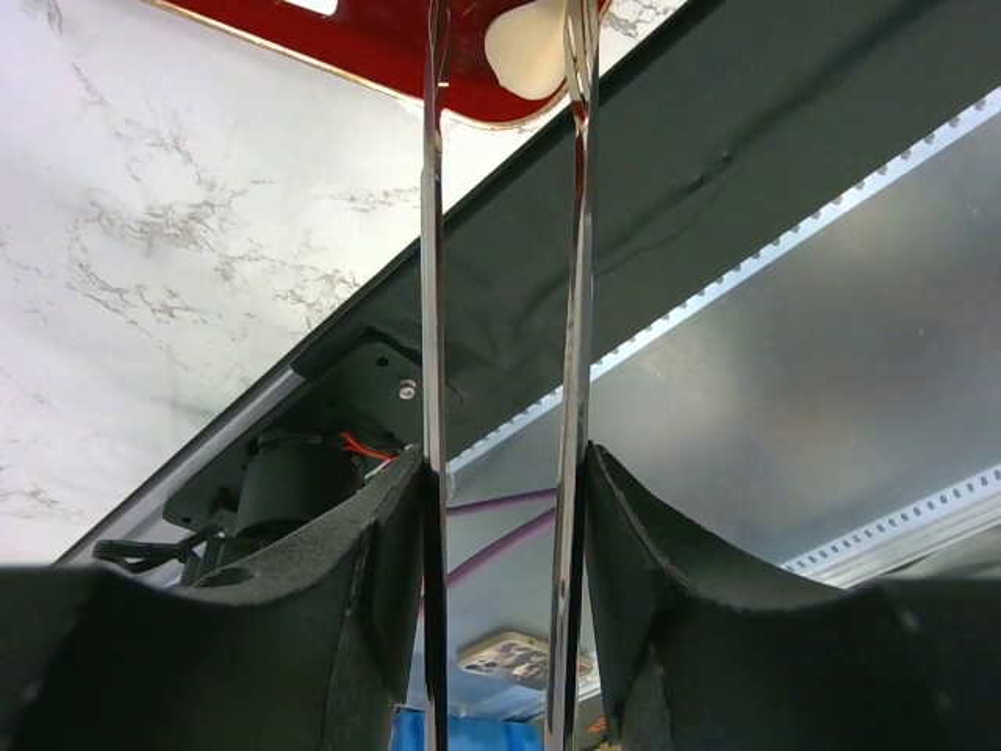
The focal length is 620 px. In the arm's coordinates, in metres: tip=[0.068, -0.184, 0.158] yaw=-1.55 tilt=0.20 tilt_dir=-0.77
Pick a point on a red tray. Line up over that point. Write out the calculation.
Red tray: at (373, 39)
Going straight down, the gripper lands at: (455, 181)
Error right in the image ≈ -0.026 m
Error up in the image ≈ 0.059 m
Image right, in the arm's axes = (cos(yaw), sin(yaw)) = (cos(-1.55), sin(-1.55)) = (0.021, -1.000)
Image up, in the arm's axes = (-sin(yaw), cos(yaw)) = (1.000, 0.021)
Move = error right * image right + error up * image up = -0.026 * (0.021, -1.000) + 0.059 * (1.000, 0.021) = (0.058, 0.027) m
Goal = tip + move = (0.068, -0.184) + (0.058, 0.027) = (0.126, -0.157) m
Distance to move = sqrt(0.058^2 + 0.027^2) = 0.064 m
Lined up to begin with (within 0.02 m)? 0.064 >= 0.02, so no
